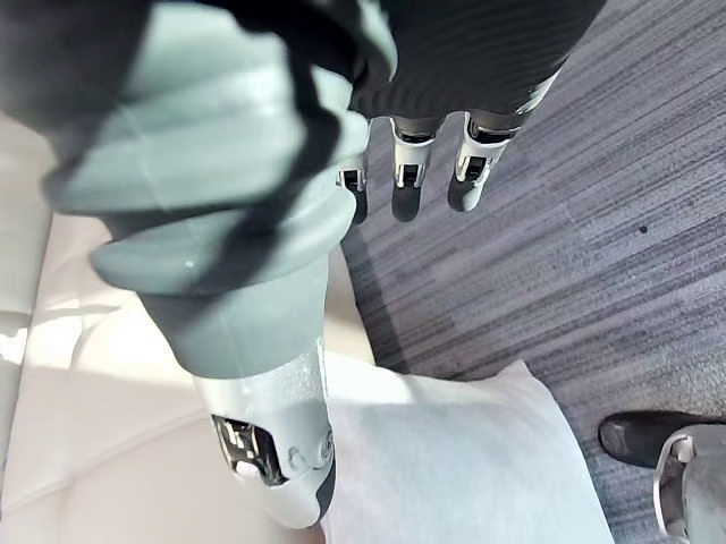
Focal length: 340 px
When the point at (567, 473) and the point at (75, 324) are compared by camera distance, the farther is the point at (75, 324).
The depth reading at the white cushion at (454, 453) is 31.8 cm.
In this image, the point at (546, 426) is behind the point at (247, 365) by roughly 38.4 cm.
